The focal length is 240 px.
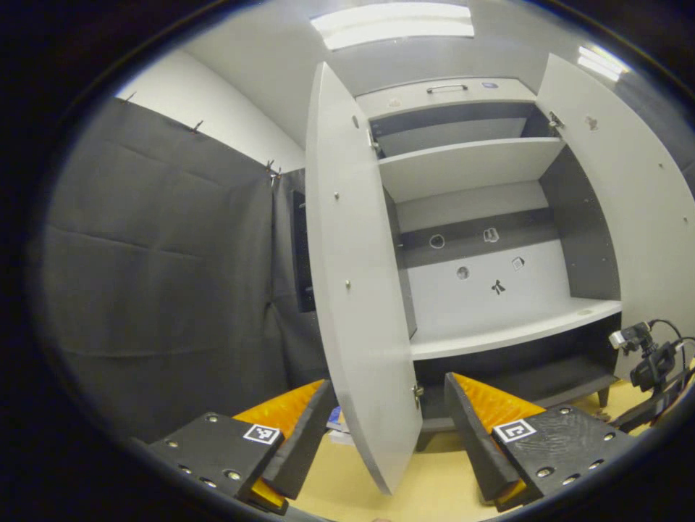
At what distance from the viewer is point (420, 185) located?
0.625 m

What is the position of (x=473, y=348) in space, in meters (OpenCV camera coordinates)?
(0.226, 0.183, 0.349)

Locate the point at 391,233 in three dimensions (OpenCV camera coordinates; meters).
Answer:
(0.093, -0.067, 0.488)

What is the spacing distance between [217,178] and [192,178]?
18.8cm

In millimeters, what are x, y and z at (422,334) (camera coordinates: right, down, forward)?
(206, 236, 596)

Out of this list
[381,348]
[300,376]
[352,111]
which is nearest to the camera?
[381,348]

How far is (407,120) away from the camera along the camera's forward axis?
561 millimetres

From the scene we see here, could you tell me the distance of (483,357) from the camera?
0.517 metres

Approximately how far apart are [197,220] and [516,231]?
4.182 feet

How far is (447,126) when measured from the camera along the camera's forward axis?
1.839 ft

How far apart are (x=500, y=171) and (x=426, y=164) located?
0.778 ft

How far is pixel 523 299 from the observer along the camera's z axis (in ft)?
1.691

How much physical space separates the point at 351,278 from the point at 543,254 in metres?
0.619

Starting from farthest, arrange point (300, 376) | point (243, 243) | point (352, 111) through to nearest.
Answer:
point (243, 243)
point (300, 376)
point (352, 111)

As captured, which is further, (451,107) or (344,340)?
(451,107)

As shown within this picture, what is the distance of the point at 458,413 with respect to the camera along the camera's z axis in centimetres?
9.3

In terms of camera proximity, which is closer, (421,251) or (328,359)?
(328,359)

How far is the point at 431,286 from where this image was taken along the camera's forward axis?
648mm

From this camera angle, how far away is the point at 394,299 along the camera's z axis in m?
0.391

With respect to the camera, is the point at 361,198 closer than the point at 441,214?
Yes

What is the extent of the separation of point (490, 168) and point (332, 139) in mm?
484

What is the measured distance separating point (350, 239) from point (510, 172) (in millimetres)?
598

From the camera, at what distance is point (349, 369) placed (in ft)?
0.602
